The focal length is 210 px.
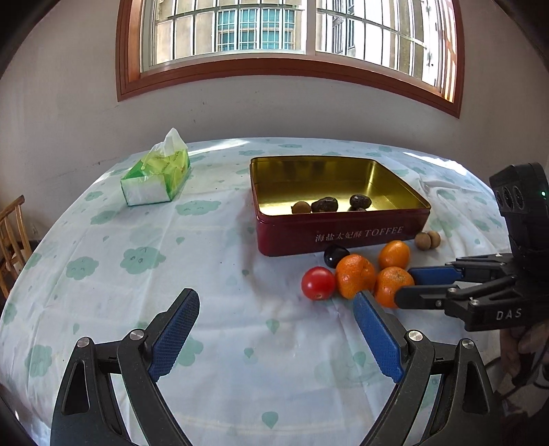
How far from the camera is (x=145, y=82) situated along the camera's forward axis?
52.0 cm

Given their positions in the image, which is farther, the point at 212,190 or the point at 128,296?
the point at 212,190

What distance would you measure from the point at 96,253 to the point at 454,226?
57.4cm

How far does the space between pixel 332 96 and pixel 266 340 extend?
786 mm

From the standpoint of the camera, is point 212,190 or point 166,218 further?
point 212,190

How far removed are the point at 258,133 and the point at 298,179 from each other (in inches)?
17.66

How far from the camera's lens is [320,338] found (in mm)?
154

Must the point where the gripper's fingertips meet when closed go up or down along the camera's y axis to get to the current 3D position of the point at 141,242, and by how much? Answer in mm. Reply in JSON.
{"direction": "up", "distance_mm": 22}

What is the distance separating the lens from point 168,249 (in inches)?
9.04

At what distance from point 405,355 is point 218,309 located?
15.2cm

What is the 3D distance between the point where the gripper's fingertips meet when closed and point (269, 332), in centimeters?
5.4

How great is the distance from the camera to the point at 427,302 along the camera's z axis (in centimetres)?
12.0

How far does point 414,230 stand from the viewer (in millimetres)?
242

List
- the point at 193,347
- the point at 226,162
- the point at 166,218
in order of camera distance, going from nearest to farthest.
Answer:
the point at 193,347 < the point at 166,218 < the point at 226,162

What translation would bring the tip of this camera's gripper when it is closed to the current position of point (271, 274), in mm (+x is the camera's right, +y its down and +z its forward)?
(-3, 7, 76)

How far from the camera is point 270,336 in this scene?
0.155 metres

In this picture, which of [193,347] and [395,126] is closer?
[193,347]

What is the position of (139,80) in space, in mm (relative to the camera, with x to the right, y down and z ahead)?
(-506, -568, 507)

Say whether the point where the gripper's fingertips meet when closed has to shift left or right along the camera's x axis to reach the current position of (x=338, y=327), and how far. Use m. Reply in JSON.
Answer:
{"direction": "right", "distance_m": 0.053}

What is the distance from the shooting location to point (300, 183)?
0.363 m

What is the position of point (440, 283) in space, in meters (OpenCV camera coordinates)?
(0.162, 0.050, 0.156)

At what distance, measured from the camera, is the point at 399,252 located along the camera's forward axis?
19.2 centimetres

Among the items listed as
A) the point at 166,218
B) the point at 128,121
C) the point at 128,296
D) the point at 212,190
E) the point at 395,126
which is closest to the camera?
the point at 128,296

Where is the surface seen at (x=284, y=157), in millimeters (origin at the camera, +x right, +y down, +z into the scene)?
(14, -126, 339)

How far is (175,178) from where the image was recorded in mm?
324

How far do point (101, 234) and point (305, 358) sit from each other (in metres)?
0.325

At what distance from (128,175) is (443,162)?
100.9 cm
